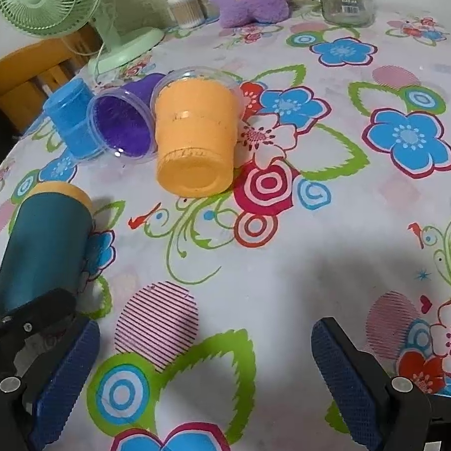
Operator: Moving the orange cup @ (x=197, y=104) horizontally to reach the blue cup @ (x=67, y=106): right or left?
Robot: left
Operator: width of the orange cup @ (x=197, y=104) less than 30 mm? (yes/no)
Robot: no
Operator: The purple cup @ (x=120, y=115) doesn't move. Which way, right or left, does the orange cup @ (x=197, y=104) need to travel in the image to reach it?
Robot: left
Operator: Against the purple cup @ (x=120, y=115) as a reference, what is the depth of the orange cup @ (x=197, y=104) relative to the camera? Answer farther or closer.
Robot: closer
